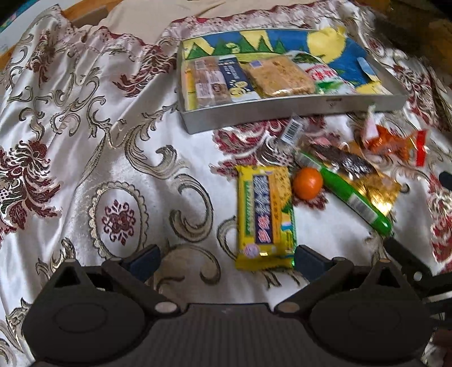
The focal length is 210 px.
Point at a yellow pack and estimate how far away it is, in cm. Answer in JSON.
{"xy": [267, 236], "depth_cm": 18.2}
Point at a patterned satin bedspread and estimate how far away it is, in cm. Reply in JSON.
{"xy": [104, 174], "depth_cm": 18.5}
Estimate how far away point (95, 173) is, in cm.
17.7
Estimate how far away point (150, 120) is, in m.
0.251
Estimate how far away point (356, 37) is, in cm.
33.2
